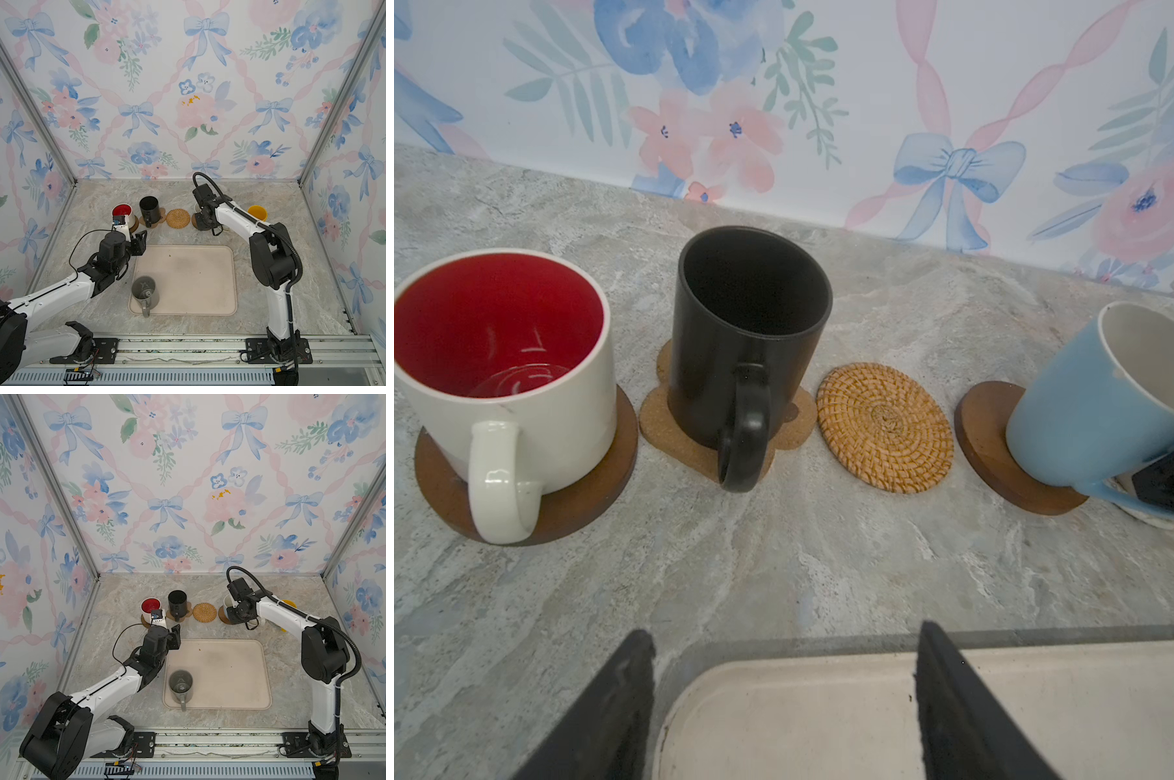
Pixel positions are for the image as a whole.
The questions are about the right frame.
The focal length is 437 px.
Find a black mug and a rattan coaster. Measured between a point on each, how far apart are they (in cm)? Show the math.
Black mug: pixel (704, 366), depth ≈ 22.1 cm
Rattan coaster: pixel (886, 427), depth ≈ 31.8 cm
Difference in the image plane ≈ 12.1 cm
Depth difference = 31.8 − 22.1 = 9.7 cm
Total distance = √(difference in the image plane² + depth difference²) = √(12.1² + 9.7²) = 15.5 cm
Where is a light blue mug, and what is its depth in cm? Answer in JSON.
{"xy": [1068, 417], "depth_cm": 27.2}
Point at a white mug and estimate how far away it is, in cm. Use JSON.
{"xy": [568, 404], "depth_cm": 18.0}
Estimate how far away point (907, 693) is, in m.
0.221
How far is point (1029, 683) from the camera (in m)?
0.239
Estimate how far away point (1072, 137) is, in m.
0.460
